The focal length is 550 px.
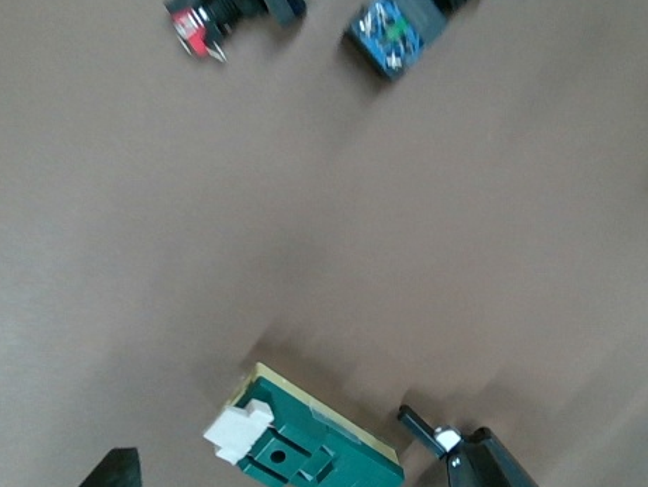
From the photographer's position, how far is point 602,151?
1.071 feet

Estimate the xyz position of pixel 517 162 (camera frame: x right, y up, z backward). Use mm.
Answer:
(116, 48, -322)

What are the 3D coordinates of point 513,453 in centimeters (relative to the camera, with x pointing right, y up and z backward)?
(13.8, -15.3, -38.7)

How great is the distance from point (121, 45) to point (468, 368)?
28.2 centimetres

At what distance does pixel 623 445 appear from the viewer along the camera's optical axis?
396 millimetres

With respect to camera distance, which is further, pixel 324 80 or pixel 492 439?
pixel 492 439

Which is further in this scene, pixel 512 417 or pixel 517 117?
pixel 512 417

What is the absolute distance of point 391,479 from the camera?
13.35 inches

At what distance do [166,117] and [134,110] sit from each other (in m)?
0.017

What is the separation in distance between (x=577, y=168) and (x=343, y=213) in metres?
0.146

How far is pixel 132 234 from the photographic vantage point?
12.08 inches

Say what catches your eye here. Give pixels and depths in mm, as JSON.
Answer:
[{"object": "switch", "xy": [312, 452], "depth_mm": 308}]

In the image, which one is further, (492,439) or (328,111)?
(492,439)

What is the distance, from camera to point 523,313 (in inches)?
13.87

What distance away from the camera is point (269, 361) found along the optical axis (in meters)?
0.339

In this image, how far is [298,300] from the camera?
0.330 metres

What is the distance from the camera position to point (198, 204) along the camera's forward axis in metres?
0.307
